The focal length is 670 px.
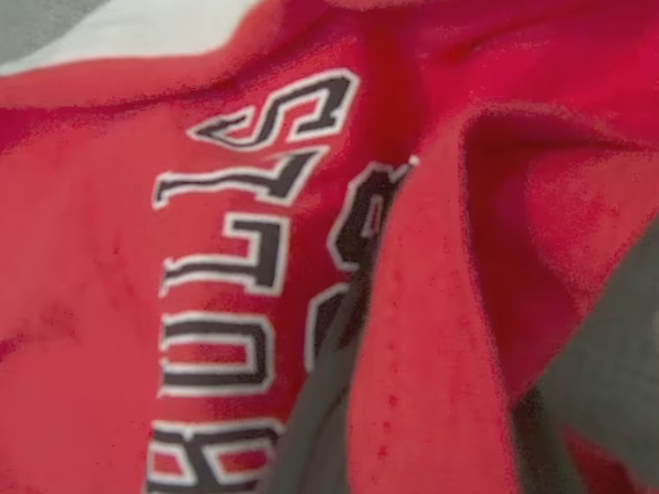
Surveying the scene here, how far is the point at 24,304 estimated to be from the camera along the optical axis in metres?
0.141

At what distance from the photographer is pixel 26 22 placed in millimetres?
184

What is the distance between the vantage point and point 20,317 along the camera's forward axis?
14.2cm

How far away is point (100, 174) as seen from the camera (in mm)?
132

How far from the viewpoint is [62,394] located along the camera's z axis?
132mm

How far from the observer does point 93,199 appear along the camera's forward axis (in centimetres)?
13.2

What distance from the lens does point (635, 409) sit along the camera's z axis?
3.04 inches

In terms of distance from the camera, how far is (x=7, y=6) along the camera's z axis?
0.640 ft

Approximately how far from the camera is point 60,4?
0.172m
